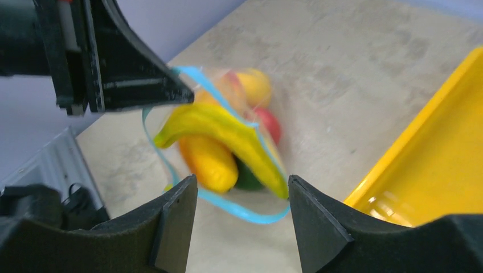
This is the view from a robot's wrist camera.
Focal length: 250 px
**When the red apple is the comparison point, does the curved yellow toy banana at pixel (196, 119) sit farther from the camera or closer to it?**
Closer

**Which way should the gripper move sideways to get away from the curved yellow toy banana, left or right?**
Right

**If the gripper wants to line up with the red apple, which way should it move laterally?**
Right

